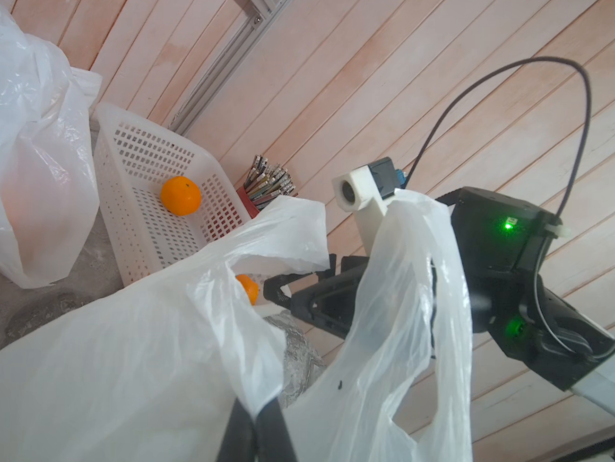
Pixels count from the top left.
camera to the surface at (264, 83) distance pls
roughly 28.1 in
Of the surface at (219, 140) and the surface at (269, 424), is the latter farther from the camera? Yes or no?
no
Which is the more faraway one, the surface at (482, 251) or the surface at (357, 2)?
the surface at (357, 2)
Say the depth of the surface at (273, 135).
roughly 28.6 in
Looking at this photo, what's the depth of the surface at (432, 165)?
roughly 26.5 in
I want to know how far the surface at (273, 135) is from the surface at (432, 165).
roughly 13.4 in
